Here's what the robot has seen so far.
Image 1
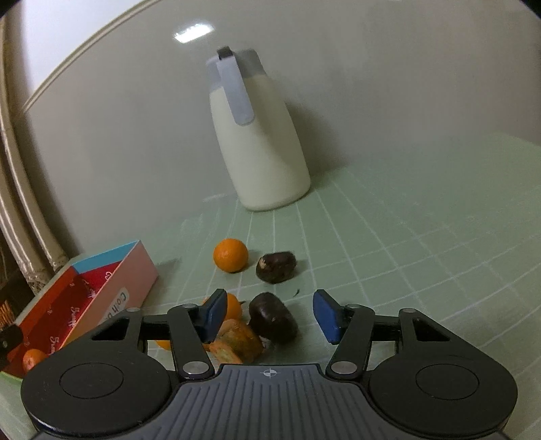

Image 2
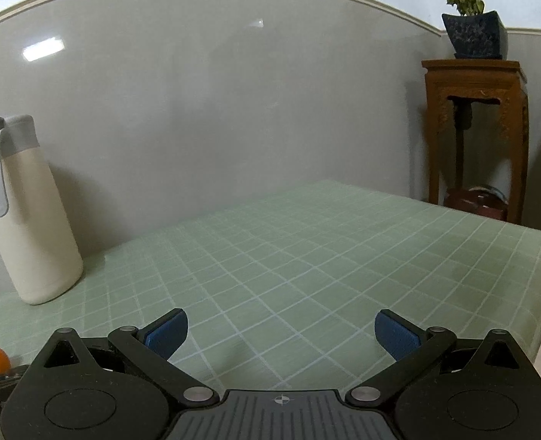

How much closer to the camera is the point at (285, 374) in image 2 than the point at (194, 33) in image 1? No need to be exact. 22 centimeters
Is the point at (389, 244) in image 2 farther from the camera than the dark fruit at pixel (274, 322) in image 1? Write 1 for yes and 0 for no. 1
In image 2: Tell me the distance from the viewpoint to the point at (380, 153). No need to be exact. ~78 centimeters
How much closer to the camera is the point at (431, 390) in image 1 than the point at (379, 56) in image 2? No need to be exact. 67 centimeters
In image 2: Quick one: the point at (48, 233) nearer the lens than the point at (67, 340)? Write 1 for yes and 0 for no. 0
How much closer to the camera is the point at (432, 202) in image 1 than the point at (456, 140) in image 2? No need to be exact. 64 centimeters
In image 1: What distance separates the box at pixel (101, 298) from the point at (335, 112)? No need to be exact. ~50 centimeters
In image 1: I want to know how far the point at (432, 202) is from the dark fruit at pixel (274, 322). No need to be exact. ~24 centimeters
